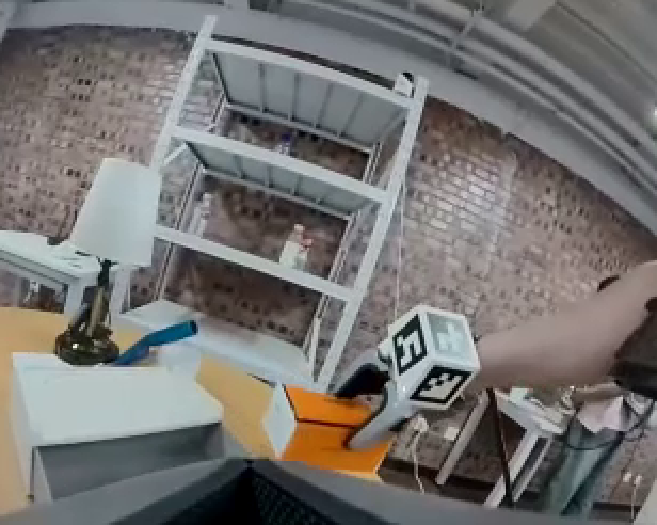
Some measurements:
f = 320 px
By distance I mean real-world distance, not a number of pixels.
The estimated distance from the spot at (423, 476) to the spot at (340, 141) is 2.3 m.
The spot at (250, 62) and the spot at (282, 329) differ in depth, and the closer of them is the spot at (250, 62).
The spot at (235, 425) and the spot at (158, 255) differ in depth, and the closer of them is the spot at (235, 425).
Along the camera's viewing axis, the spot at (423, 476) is 2.0 m out.
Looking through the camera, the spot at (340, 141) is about 1.9 m away.
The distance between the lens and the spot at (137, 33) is 1.8 m.
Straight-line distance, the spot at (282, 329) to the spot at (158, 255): 0.9 m.
